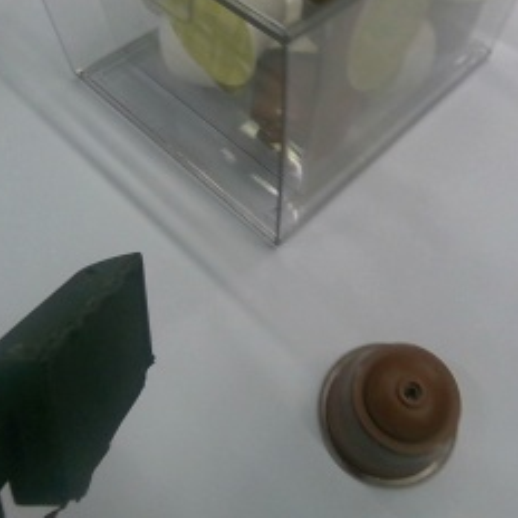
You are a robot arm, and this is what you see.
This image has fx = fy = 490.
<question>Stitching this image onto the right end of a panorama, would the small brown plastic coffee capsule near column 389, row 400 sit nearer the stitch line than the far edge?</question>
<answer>No</answer>
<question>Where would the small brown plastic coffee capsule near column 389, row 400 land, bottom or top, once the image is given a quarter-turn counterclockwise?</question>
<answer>Top</answer>
